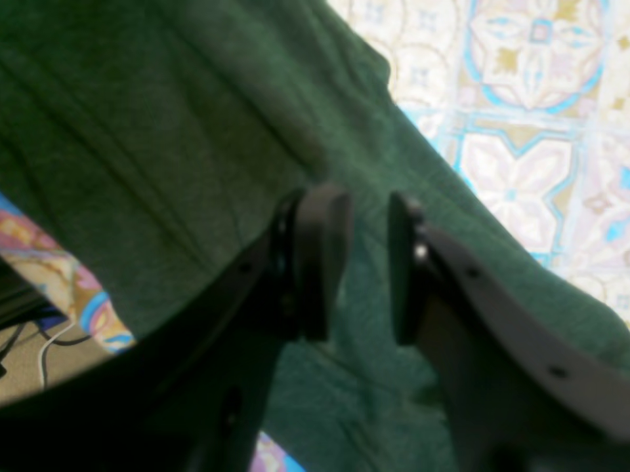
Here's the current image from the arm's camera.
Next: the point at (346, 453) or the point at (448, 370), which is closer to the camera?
point at (448, 370)
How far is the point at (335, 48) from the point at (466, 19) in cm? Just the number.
7.4
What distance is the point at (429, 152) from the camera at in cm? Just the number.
18.4
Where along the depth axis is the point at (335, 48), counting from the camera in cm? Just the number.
17.2
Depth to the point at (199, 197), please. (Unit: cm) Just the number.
16.8
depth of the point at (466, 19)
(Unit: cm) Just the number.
18.0
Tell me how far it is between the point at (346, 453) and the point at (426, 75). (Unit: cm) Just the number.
21.7
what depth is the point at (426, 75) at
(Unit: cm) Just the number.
18.3
